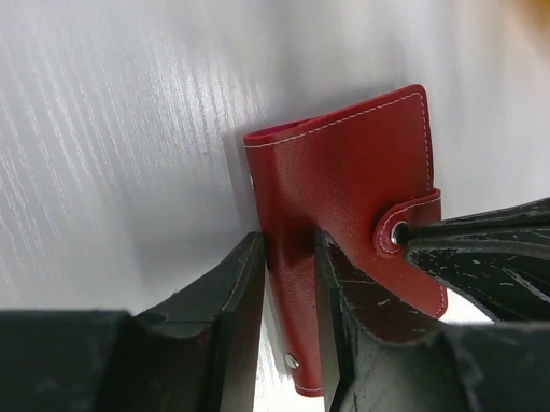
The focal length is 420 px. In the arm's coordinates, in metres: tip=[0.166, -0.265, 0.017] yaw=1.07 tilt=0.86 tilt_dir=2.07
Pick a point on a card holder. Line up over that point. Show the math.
Card holder: pixel (348, 199)
Spot straight below the gripper: (286, 241)
Gap right in the picture ~ 0.021 m
Gap up in the picture ~ 0.014 m
Picture right, in the arm's axes = (cos(yaw), sin(yaw)) = (cos(1.07), sin(1.07)) = (0.480, 0.877)
Picture up, in the arm's axes = (-sin(yaw), cos(yaw)) = (-0.877, 0.480)
Move = gap right * picture right + gap up * picture up = 0.021 * (0.480, 0.877) + 0.014 * (-0.877, 0.480) = (-0.002, 0.025) m
Target = tip + move = (0.166, -0.265) + (-0.002, 0.025) = (0.164, -0.240) m
Distance to move = sqrt((-0.002)**2 + 0.025**2) = 0.025 m
Lined up to begin with (within 0.02 m)? 0.025 >= 0.02, so no
